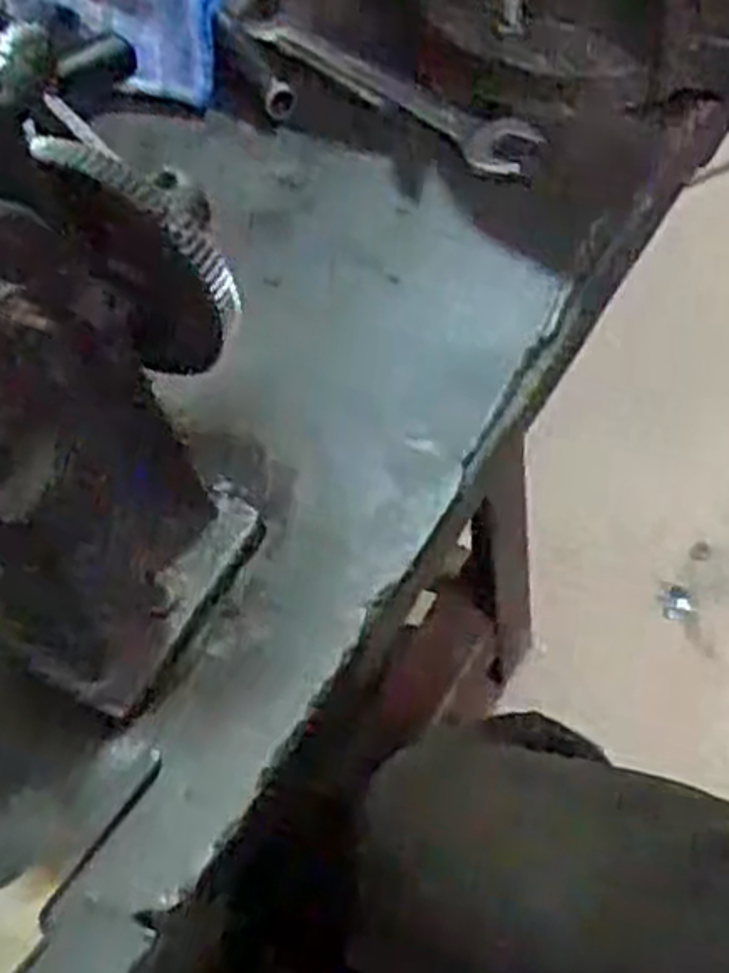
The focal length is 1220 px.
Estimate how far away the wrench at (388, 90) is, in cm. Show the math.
Edges: (245, 30), (540, 153)
Real size parallel to the image plane ≈ 14.4 cm
Size in the image = √((540 − 245)² + (153 − 30)²) = 320 px
Depth = focal length × real size ÷ size in the image = 1220 × 14.4 ÷ 320 = 54.9 cm
